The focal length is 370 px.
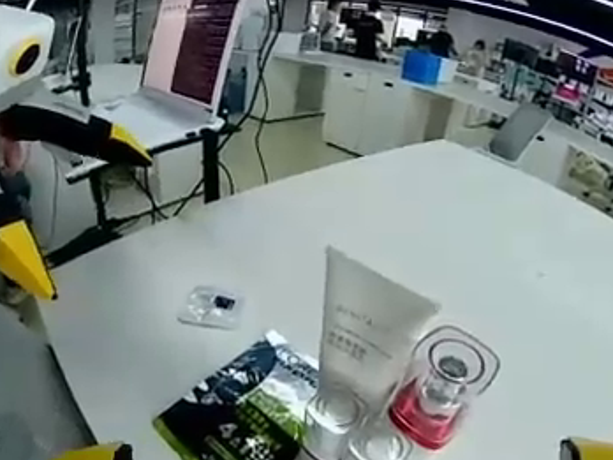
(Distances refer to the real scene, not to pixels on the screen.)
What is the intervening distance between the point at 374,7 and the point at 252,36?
7.842ft

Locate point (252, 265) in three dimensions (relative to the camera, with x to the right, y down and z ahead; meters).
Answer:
(-0.069, 0.044, 0.473)

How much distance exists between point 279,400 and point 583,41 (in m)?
5.97

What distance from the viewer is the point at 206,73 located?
21.62 inches

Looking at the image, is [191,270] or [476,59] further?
[476,59]

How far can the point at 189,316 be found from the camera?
1.261ft

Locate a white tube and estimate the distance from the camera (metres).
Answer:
(370,325), 0.172 metres

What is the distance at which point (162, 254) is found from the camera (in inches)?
18.89

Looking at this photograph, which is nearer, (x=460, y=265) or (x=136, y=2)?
(x=460, y=265)

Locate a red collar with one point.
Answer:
[425,420]

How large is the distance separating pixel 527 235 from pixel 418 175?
0.28 meters

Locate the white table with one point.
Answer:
(580, 300)

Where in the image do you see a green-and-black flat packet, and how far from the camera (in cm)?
(235, 415), 28.1 cm

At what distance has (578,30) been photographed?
3688 millimetres

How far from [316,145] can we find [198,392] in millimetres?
3131

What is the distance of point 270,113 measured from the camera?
3.77 metres

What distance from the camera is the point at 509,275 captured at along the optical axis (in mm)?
495

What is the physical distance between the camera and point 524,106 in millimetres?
1848

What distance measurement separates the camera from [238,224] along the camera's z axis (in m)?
0.56

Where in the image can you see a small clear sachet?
[212,305]

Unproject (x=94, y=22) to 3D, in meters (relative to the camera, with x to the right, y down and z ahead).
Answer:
(-3.016, -3.005, 3.992)
